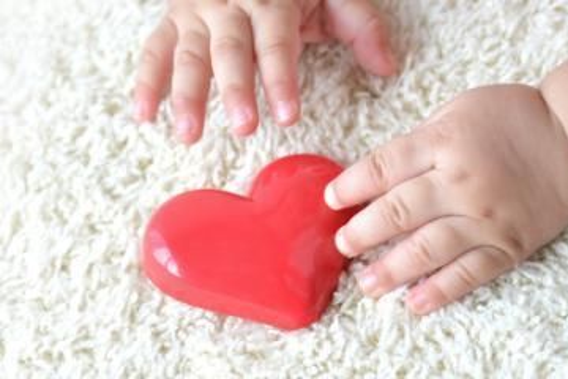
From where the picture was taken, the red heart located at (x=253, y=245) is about 65 cm away.
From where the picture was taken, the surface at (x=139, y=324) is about 66 cm away.
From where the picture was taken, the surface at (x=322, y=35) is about 73 cm away.
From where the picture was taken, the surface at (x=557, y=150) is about 66 cm away.
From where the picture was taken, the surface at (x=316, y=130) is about 70 cm away.
